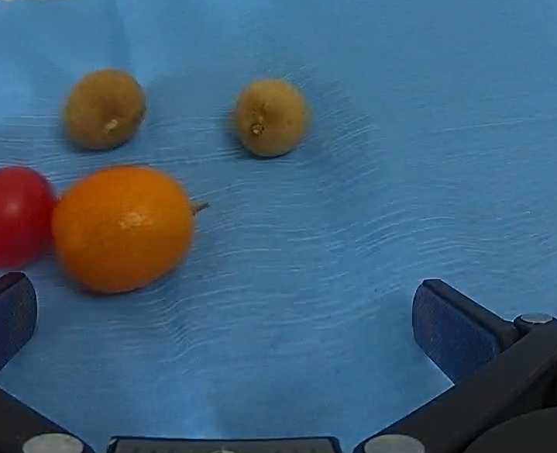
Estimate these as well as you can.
how far between the red tomato at (x=9, y=215) and the orange fruit at (x=124, y=230)
=> 3.3 cm
Distance of the spot at (x=22, y=361) relative to the spot at (x=400, y=191)?
=> 12.9 cm
Tell me the distance between the spot at (x=8, y=285) and the spot at (x=211, y=201).
=> 7.7 cm
Does the camera see the red tomato at (x=9, y=215) at a greater distance than the spot at (x=8, y=285)? Answer yes or no.
=> yes
Between the spot at (x=467, y=290) and the spot at (x=402, y=368), how far is it?
=> 3.6 cm
I need to know if the orange fruit at (x=124, y=230) is closer than 6.6 cm to the camera. Answer yes or no.
=> no
The spot at (x=400, y=191) is how far from the camera?
=> 19.3 cm
How far does the camera sit from the spot at (x=402, y=368)?
=> 15.3 cm
